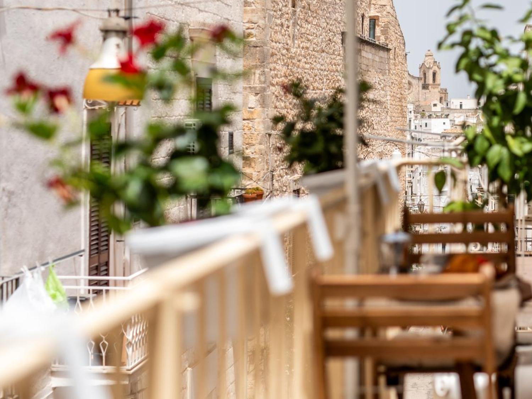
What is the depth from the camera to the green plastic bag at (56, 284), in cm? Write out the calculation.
Opposite edges: (48, 266), (66, 306)
Real span across the view ≈ 32.5 cm
Span in pixels = √((66 − 48)² + (306 − 266)²) = 44 px
Focal length ≈ 920 px
Depth = focal length × real span / span in pixels = 920 × 32.5 / 44 = 679.5 cm
